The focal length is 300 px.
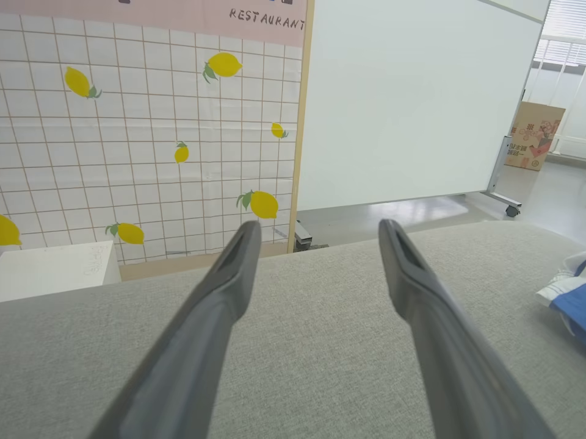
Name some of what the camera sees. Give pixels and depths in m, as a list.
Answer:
- lemon-patterned tiled wall [100, 133]: 0.617 m
- cardboard box [535, 133]: 2.133 m

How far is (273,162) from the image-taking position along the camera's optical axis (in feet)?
2.581

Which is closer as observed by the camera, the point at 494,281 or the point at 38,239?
the point at 494,281

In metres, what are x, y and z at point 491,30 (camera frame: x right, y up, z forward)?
(0.749, 0.717, 1.037)

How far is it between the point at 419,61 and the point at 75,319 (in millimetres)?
1149

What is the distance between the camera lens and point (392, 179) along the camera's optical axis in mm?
1186

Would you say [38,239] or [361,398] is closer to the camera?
[361,398]

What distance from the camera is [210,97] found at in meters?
0.661

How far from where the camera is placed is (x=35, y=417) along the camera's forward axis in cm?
17.2

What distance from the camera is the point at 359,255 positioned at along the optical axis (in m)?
0.363

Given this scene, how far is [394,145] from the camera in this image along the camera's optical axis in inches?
43.79

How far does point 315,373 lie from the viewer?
210 millimetres

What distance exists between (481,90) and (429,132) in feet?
0.958

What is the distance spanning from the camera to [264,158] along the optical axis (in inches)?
30.43

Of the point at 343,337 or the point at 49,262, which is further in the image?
the point at 49,262

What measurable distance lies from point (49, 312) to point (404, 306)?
0.962 ft

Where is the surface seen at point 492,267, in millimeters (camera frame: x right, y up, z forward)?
(246, -59, 354)

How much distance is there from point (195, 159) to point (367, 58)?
631mm
